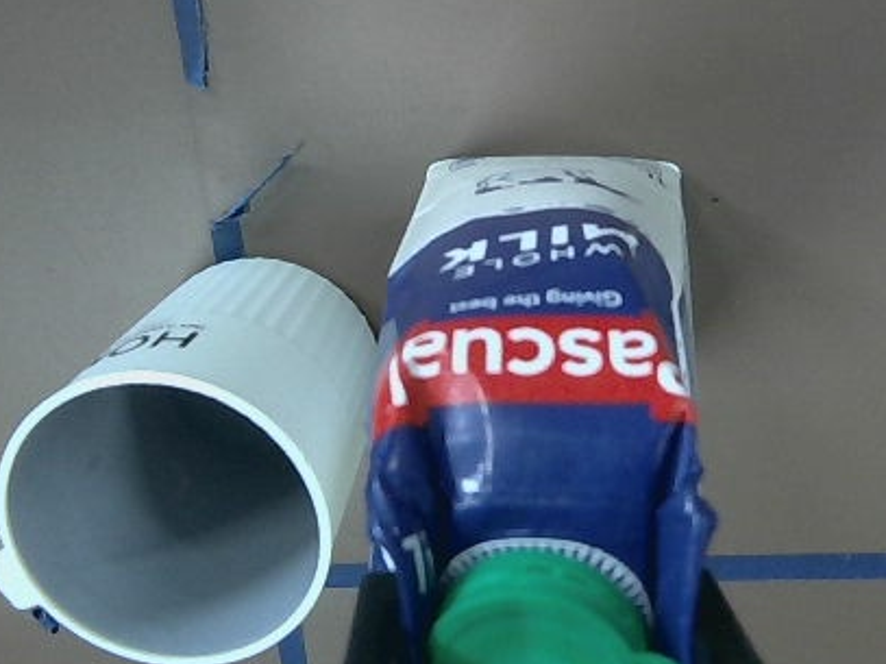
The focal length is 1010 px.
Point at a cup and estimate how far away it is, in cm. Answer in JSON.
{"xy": [175, 488], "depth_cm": 31.5}
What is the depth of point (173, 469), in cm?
31.9
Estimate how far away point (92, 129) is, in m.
0.314
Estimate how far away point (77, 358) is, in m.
0.341
